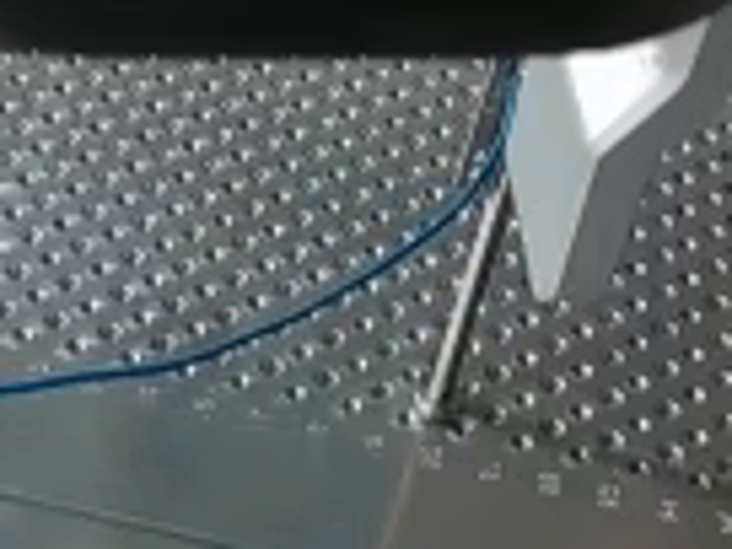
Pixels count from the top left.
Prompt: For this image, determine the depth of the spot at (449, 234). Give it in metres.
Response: 0.66 metres

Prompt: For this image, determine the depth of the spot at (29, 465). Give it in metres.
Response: 0.54 metres

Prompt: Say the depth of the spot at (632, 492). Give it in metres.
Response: 0.58 metres

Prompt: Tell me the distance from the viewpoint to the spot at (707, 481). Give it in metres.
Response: 0.59 metres

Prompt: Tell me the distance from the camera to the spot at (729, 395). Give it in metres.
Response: 0.62 metres

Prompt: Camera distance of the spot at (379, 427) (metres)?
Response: 0.58 metres

